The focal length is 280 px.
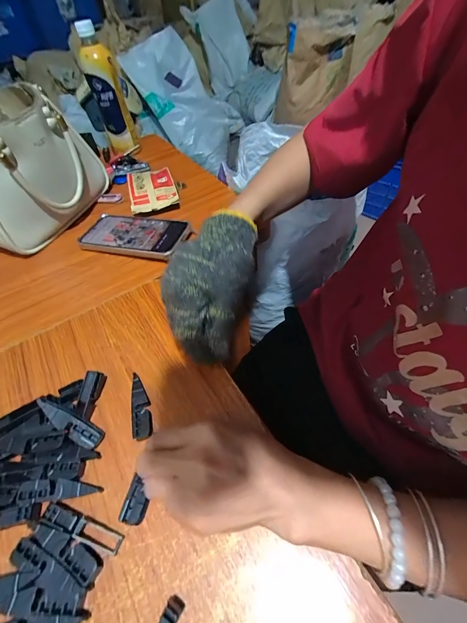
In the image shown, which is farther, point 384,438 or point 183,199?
point 183,199

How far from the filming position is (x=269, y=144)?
599 mm

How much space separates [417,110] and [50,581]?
1.372 ft

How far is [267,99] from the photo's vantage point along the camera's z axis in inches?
69.31

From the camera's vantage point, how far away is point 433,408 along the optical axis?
201 millimetres

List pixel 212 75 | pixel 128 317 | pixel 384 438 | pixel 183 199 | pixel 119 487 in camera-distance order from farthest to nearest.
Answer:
pixel 212 75 > pixel 183 199 > pixel 128 317 > pixel 384 438 > pixel 119 487

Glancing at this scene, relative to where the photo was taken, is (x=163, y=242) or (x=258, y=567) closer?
(x=258, y=567)

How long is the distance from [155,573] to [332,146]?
39.0 centimetres

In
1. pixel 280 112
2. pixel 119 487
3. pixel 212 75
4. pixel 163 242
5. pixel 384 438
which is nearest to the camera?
pixel 119 487

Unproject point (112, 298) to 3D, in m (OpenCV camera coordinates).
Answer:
(-0.162, -0.018, 0.379)

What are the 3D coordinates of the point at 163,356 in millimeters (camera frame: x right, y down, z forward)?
(-79, 50, 318)

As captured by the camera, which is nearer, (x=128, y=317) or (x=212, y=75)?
(x=128, y=317)

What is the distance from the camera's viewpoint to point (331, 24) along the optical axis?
1252 mm

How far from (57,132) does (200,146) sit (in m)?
1.421

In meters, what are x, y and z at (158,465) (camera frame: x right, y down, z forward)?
(-0.050, 0.103, 0.191)

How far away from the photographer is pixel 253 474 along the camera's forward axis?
0.620 feet

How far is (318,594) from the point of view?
0.196 meters

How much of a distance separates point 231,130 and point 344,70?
87.0cm

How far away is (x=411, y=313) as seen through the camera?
206 millimetres

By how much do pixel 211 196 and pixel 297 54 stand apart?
114.2 centimetres

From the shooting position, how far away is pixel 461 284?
167 mm

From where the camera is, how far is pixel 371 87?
231mm

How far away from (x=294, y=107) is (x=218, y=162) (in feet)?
1.771
